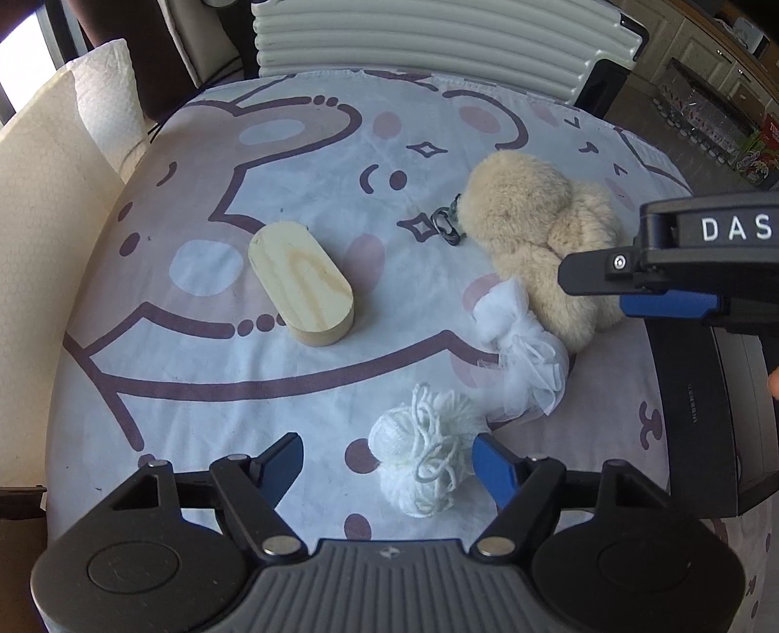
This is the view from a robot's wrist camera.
Side to side, the width of the oval wooden block at (301, 280) is about 4.5 cm.
In the real scene, the plush toy at (526, 214) and the oval wooden block at (301, 280) are separated by 14.5 cm, point to point.
Relative to the camera, the plush toy at (526, 214) sits at a depth of 20.3 cm.
